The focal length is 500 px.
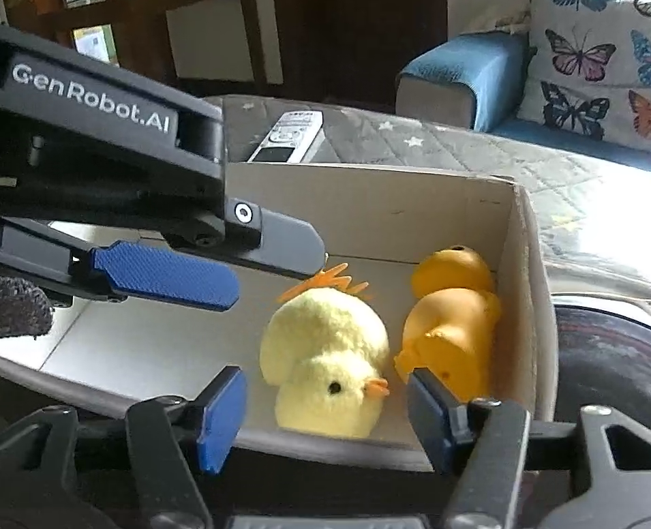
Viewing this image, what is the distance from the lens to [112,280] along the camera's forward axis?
0.532 ft

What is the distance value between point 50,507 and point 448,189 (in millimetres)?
277

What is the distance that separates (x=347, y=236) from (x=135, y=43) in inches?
108.03

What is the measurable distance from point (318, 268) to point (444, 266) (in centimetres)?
11.4

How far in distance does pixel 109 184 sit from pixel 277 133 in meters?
0.43

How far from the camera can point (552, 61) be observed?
4.301 ft

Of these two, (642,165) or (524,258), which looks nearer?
(524,258)

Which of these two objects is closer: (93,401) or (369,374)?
(93,401)

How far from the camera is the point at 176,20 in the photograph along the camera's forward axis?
2.48 m

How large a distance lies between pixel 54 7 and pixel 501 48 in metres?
3.78

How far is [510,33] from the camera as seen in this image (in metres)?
1.40

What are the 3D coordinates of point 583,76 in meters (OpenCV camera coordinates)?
(0.748, -0.542, 1.262)

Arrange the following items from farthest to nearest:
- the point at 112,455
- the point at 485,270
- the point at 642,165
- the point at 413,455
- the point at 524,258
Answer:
1. the point at 642,165
2. the point at 485,270
3. the point at 524,258
4. the point at 413,455
5. the point at 112,455

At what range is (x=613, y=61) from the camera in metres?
1.20

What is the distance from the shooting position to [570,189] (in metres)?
0.41

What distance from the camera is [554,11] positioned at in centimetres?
127.3

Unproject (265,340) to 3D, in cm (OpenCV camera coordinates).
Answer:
(-2.9, 3.7, 24.4)

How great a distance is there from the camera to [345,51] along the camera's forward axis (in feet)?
7.51

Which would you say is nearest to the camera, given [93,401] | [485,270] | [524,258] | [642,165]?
[93,401]

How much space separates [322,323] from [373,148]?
1.044 feet

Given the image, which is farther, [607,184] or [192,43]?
[192,43]

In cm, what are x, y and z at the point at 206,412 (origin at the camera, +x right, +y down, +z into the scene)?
(-2.4, 2.9, 9.6)

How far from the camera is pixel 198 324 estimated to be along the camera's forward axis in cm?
30.4
